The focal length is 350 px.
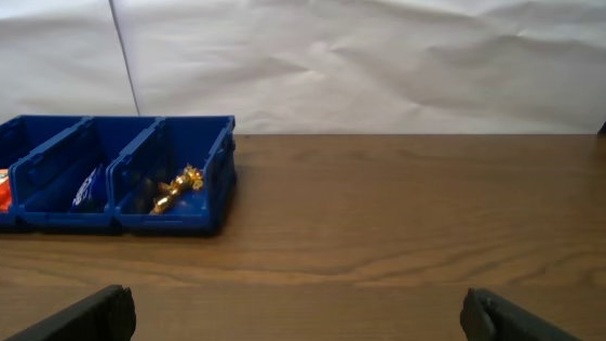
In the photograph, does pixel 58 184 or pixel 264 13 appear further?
pixel 264 13

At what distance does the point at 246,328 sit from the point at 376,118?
41.9cm

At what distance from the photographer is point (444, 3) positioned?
1.685ft

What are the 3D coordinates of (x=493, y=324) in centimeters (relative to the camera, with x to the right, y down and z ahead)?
(4.6, 3.7, 8.4)

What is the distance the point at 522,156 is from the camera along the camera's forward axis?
1.774 ft

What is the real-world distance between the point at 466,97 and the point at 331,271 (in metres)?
0.41

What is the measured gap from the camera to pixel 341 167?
0.51 meters

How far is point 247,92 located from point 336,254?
33.2 centimetres

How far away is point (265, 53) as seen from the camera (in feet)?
1.80

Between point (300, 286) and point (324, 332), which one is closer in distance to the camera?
point (324, 332)

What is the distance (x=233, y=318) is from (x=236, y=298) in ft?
0.07

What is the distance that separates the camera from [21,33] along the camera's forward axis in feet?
1.76

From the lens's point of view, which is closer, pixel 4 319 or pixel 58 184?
pixel 4 319

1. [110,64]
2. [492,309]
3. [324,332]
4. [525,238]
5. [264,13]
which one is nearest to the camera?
[492,309]

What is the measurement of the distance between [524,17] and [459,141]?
0.20 metres

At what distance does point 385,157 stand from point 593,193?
10.57 inches

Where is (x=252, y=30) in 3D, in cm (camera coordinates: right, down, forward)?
(-7.6, -20.8, 53.2)

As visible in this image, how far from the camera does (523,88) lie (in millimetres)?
572

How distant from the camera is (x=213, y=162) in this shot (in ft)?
1.22

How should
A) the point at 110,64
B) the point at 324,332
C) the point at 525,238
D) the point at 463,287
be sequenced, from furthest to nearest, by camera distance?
the point at 110,64 → the point at 525,238 → the point at 463,287 → the point at 324,332

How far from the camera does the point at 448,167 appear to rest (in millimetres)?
514

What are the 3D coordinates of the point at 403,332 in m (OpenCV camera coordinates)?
(0.080, 0.128, 0.275)

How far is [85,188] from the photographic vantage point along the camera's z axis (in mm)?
396
